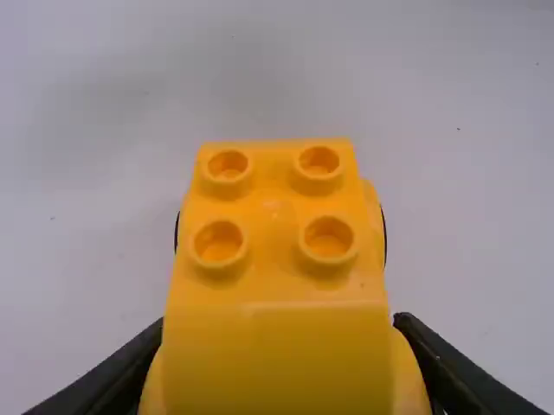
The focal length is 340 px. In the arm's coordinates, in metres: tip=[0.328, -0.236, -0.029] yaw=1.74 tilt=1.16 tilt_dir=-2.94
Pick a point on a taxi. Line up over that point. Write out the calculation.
Taxi: at (273, 277)
Spot straight below the gripper: (286, 333)
Gap right in the image ≈ 0.002 m
Gap up in the image ≈ -0.008 m (measured in the arm's xy plane; from this camera angle, the point appears above the landing spot)
Image right, in the arm's axes = (cos(yaw), sin(yaw)) = (cos(1.74), sin(1.74)) = (-0.168, 0.986)
Image up, in the arm's axes = (-sin(yaw), cos(yaw)) = (-0.986, -0.168)
Move = gap right * image right + gap up * image up = 0.002 * (-0.168, 0.986) + (-0.008) * (-0.986, -0.168) = (0.008, 0.003) m
New position = tip + move = (0.328, -0.236) + (0.008, 0.003) = (0.336, -0.233) m
Distance to move = sqrt(0.008^2 + 0.003^2) = 0.009 m
Already lined up (within 0.02 m)? 0.009 < 0.02, so yes
